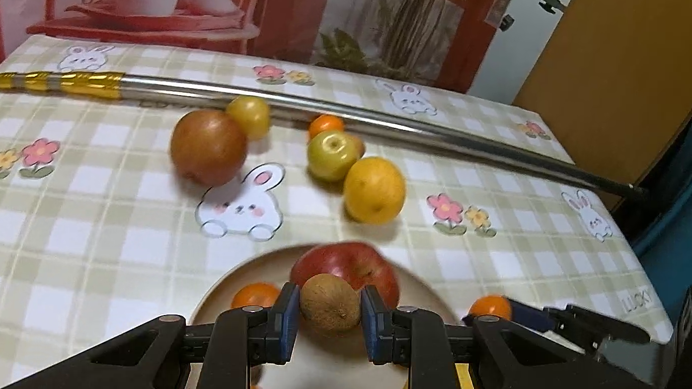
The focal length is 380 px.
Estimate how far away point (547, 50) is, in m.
0.59
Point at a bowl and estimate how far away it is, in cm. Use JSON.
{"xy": [230, 291], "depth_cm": 23.1}
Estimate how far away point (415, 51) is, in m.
0.73
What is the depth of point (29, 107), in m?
0.31
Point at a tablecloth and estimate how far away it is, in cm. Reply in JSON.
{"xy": [59, 225], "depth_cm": 24.1}
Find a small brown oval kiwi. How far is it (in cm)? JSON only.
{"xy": [329, 308], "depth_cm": 13.9}
